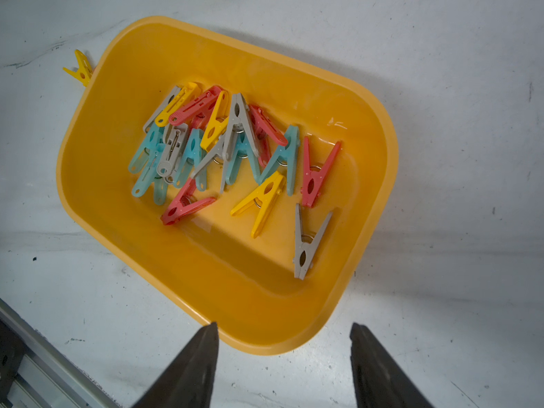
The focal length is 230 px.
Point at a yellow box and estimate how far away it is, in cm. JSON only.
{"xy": [224, 274], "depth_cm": 20.1}
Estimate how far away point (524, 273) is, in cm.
15.9
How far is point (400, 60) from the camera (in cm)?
19.7
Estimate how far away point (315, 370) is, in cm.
18.6
